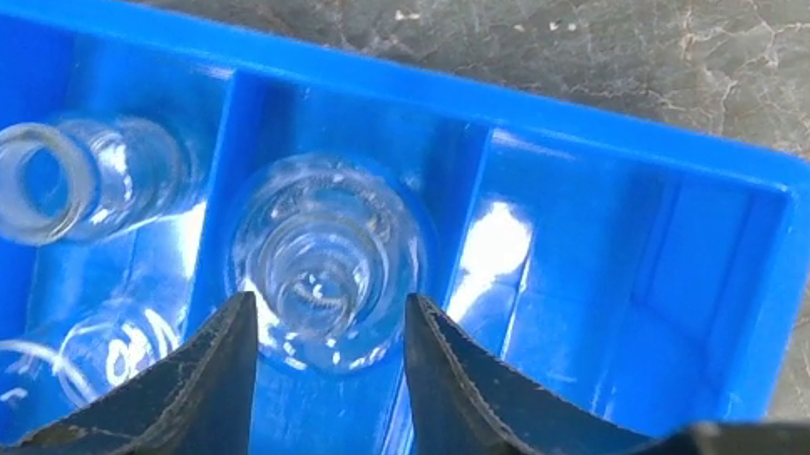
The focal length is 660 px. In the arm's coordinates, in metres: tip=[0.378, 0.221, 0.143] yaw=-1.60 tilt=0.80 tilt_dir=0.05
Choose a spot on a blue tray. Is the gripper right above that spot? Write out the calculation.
Blue tray: pixel (645, 233)
Going straight down, the gripper lands at: (356, 249)
Gap right in the picture ≈ 0.114 m
Gap up in the picture ≈ 0.007 m
Picture right, in the arm's axes = (cos(yaw), sin(yaw)) = (cos(-1.60), sin(-1.60)) = (-0.029, -1.000)
Picture up, in the arm's axes = (-sin(yaw), cos(yaw)) = (1.000, -0.029)
Move = gap right × picture right + gap up × picture up = 0.114 × (-0.029, -1.000) + 0.007 × (1.000, -0.029) = (0.004, -0.114) m
Goal = tip + move = (0.378, 0.221) + (0.004, -0.114) = (0.382, 0.107) m
Length of the move = √(0.004² + (-0.114)²) = 0.114 m
Lined up (within 0.02 m)? 0.114 ≥ 0.02, so no
